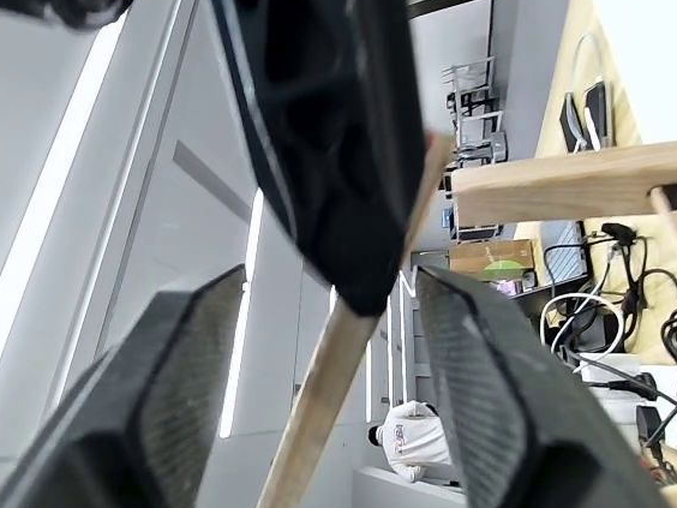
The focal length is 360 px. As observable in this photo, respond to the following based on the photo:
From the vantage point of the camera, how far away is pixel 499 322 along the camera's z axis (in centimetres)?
6.7

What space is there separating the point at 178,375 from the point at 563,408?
0.194 feet

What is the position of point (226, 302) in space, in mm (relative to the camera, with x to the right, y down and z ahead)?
(-26, 11, 85)

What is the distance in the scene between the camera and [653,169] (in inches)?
6.89

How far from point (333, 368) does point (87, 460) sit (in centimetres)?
5.6

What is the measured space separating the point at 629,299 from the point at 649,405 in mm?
154

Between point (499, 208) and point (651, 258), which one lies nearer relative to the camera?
point (499, 208)

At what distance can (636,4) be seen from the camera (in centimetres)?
44.3

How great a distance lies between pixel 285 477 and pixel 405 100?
0.344 feet

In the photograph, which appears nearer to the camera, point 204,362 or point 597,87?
point 204,362

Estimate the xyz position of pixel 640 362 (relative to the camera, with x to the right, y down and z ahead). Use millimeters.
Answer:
(397, 143, 483)

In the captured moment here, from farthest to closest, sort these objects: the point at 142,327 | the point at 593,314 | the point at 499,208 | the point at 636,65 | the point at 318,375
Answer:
the point at 593,314, the point at 636,65, the point at 499,208, the point at 318,375, the point at 142,327

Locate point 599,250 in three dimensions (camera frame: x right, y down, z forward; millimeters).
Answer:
(466, -6, 660)

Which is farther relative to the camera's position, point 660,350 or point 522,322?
point 660,350

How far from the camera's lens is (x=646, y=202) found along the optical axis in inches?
7.41

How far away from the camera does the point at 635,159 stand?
0.589 ft

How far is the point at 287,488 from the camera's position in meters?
0.106

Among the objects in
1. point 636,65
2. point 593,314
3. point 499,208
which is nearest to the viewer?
point 499,208

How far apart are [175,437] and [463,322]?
5.5cm

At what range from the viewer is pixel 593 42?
23.80 inches

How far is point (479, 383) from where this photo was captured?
0.208 feet

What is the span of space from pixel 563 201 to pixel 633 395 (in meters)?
0.414

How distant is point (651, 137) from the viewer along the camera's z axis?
1.467ft
